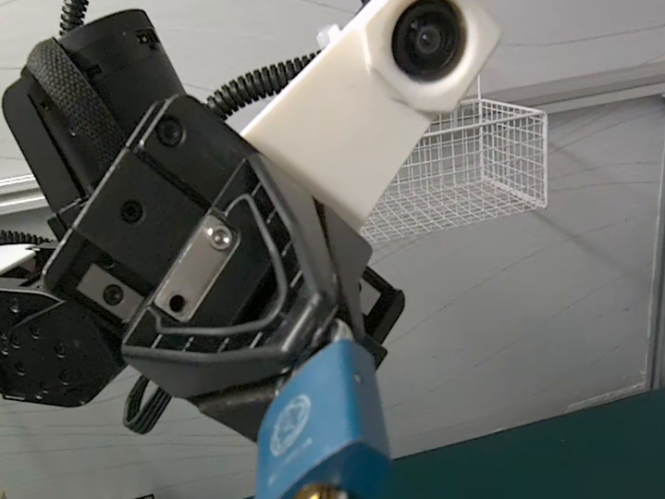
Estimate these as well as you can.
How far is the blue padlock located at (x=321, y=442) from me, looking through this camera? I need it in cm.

roughly 8.7 centimeters

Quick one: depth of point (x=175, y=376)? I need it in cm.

roughly 15.9 centimeters

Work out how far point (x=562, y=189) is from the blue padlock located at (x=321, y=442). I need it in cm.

roughly 75.5 centimeters

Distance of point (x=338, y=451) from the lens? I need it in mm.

roughly 84 millimeters

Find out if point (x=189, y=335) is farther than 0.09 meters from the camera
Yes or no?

yes

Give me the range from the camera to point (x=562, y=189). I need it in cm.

roughly 78.2 centimeters

